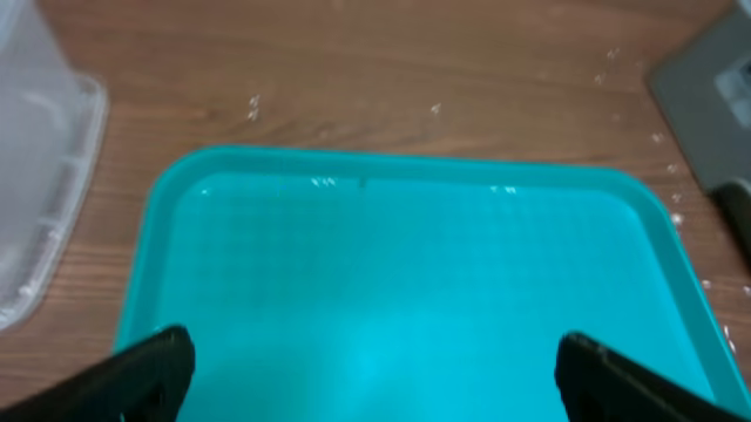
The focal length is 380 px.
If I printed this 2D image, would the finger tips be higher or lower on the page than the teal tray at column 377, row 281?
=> Lower.
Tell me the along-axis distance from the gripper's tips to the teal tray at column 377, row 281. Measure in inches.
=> 5.8 in.
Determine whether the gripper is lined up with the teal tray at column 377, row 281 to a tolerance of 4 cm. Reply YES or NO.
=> NO.
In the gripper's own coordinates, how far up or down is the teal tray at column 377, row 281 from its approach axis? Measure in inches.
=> 3.5 in down.
